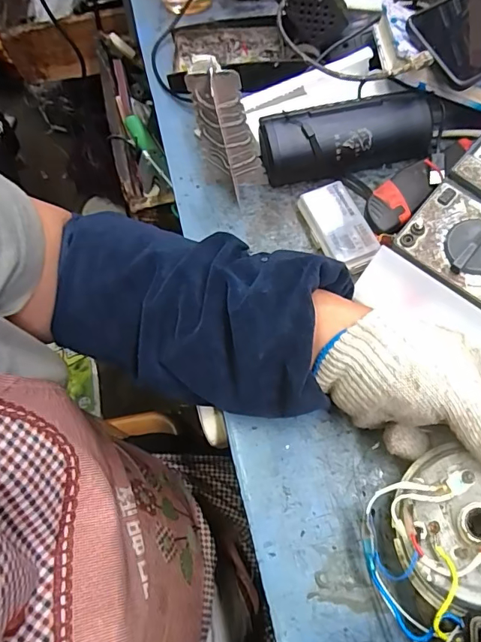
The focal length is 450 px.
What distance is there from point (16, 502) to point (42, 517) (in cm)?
2.2

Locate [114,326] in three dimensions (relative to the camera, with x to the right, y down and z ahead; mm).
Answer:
(-80, 3, 325)

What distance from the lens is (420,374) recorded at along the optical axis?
0.763 feet

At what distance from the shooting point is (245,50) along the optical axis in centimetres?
50.2

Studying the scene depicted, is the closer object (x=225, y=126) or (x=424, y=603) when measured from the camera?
(x=424, y=603)

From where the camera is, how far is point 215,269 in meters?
0.30

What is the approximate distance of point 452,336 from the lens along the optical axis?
0.25 meters

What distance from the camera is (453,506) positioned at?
0.825 feet

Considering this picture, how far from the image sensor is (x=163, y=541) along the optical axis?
37.4cm

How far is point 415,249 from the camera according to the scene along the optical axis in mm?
334

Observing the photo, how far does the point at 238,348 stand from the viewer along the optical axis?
0.896 feet

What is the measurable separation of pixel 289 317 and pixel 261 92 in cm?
27.4

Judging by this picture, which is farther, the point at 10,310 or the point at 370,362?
the point at 10,310

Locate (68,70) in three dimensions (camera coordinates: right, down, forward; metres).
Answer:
(-0.270, -0.416, 0.811)

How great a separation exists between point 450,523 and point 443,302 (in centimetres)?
15.1

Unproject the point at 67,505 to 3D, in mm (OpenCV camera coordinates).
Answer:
(-96, 108, 285)

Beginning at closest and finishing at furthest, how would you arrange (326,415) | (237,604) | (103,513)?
1. (103,513)
2. (326,415)
3. (237,604)

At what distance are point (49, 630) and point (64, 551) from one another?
0.04 metres

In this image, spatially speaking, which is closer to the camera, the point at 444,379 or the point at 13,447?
the point at 444,379

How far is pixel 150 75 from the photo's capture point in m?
0.51

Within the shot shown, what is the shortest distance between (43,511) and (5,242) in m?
0.15

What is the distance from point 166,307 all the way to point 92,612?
17.8cm

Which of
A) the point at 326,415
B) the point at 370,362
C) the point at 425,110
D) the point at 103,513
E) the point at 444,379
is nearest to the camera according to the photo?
the point at 444,379
